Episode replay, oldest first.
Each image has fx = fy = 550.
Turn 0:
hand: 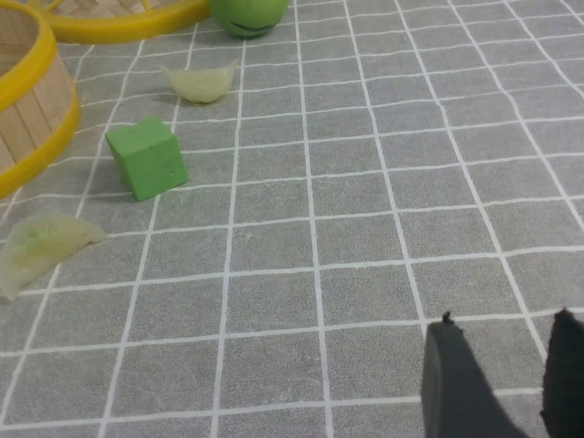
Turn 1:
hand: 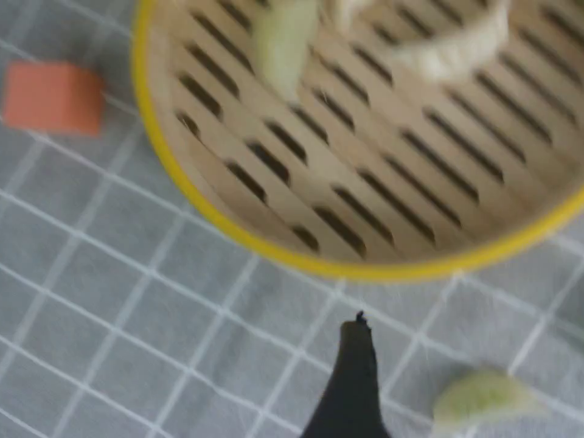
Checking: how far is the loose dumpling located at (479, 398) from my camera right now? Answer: 27.8 centimetres
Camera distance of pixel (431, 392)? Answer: 28.3 centimetres
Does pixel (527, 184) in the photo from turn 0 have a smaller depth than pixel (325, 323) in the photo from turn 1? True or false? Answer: False
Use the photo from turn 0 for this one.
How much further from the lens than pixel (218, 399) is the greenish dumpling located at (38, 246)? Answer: 6.0 centimetres
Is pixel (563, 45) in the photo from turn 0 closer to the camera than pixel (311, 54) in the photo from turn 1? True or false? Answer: False
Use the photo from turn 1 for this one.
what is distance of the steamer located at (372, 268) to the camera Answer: 22.6 centimetres
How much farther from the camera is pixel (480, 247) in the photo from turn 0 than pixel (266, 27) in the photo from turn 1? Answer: 4.6 centimetres
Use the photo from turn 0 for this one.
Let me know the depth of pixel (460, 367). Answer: 9.2 centimetres
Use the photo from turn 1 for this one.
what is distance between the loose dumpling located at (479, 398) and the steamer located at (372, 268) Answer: 10.6 centimetres
